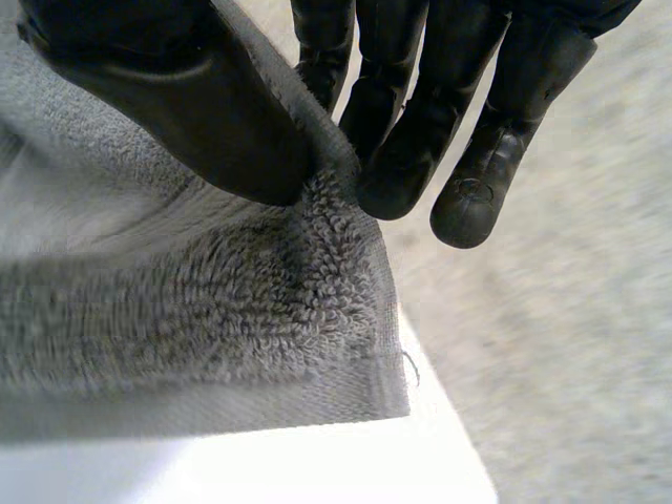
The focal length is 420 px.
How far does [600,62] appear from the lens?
52.6cm

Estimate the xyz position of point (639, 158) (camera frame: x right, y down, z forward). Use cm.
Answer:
(38.5, -11.3, 51.2)

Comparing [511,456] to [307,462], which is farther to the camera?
[511,456]

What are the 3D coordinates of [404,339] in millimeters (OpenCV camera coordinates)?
(116, 146, 665)

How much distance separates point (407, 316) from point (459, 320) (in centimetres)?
8.5

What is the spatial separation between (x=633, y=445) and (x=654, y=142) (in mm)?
394

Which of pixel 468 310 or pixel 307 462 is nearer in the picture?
pixel 307 462

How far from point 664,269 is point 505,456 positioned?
0.35 metres

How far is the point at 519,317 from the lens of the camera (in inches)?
23.76

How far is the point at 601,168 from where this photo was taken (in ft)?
1.76

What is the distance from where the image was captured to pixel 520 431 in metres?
0.62

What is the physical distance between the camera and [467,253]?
635mm

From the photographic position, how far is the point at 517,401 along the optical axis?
61.4 cm

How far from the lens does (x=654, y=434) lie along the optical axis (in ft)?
1.74

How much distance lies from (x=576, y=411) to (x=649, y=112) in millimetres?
404

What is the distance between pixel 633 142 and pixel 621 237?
121mm

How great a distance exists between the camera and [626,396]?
542mm

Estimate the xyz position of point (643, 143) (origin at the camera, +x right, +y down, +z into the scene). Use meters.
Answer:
(0.387, -0.131, 0.510)

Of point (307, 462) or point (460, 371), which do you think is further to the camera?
point (460, 371)

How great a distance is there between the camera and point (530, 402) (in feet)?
1.98

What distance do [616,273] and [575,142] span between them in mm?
181
